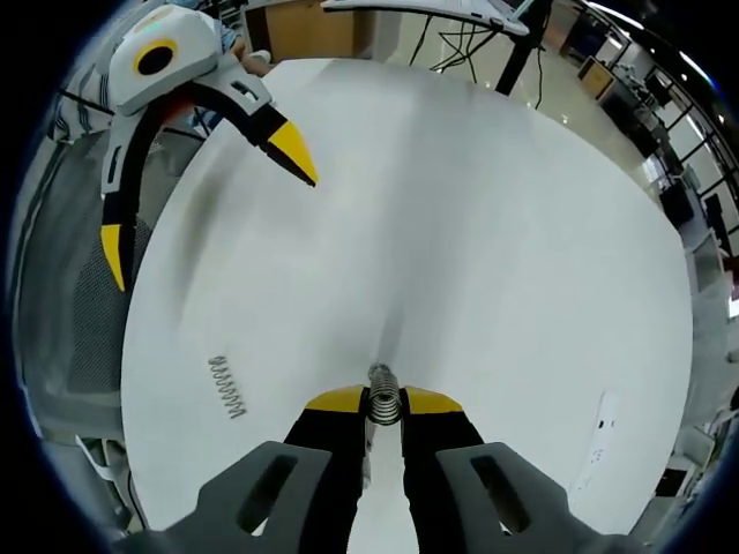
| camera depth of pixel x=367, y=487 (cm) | 14.8 |
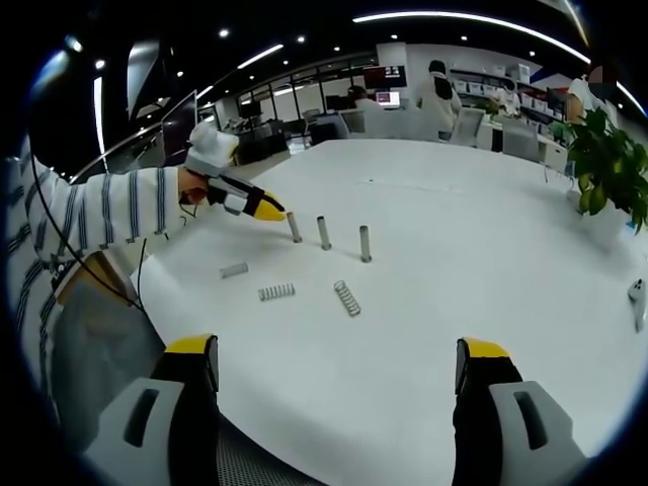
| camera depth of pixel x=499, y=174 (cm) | 52.7 |
